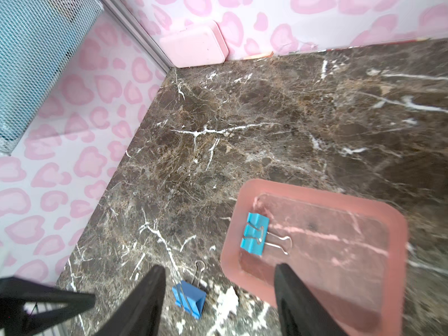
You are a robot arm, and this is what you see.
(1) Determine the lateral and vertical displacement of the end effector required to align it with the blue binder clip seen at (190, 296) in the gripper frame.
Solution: left: 0.042m, then down: 0.200m
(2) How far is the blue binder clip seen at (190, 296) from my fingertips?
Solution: 0.232m
